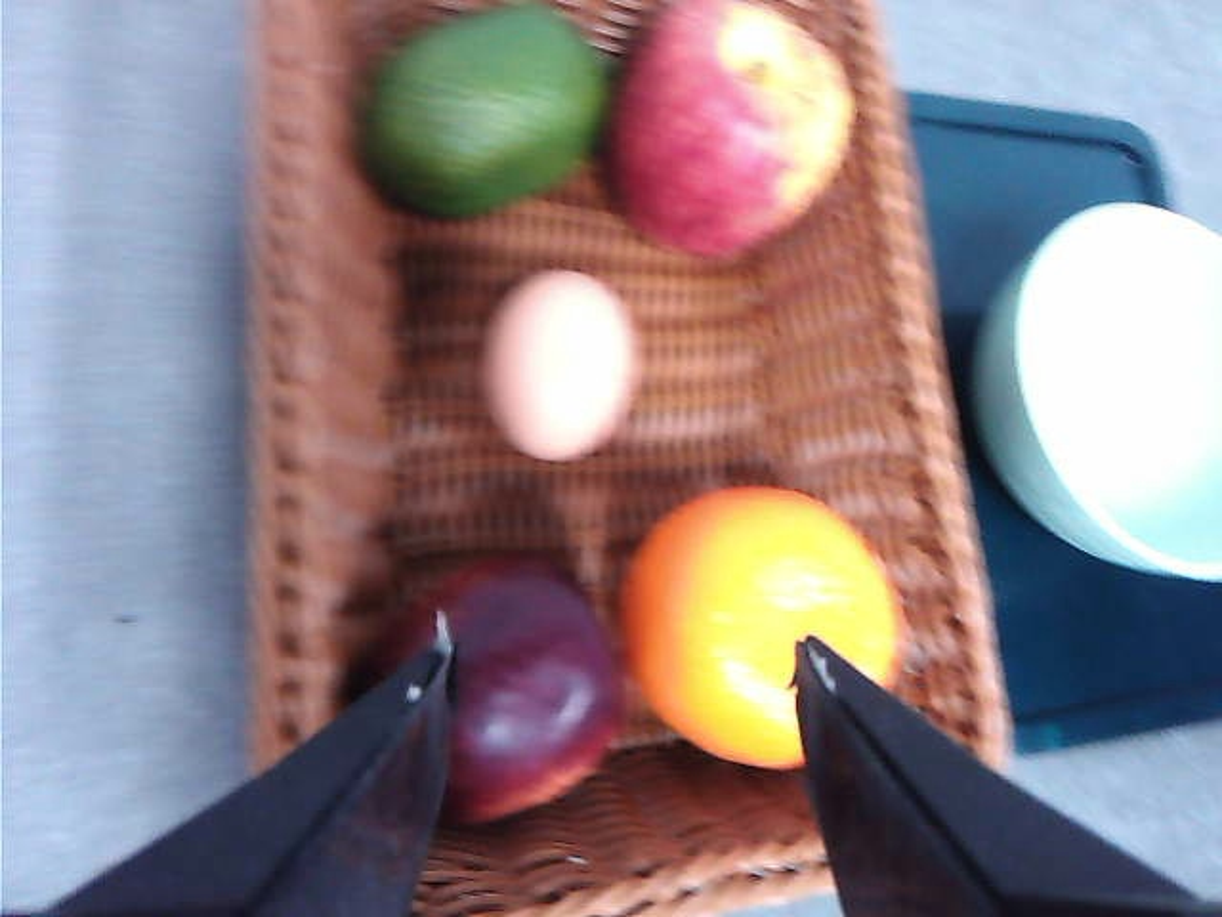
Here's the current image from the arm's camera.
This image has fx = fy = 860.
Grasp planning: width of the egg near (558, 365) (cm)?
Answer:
About 4.7 centimeters
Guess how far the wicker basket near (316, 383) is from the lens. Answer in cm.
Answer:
About 21.3 centimeters
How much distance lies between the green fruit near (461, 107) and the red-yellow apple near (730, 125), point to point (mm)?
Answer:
About 76 millimeters
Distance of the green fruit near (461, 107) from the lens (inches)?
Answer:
About 9.5 inches
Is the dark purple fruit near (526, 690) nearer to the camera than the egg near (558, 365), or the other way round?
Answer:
The dark purple fruit
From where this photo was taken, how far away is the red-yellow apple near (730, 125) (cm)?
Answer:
About 24.9 centimeters
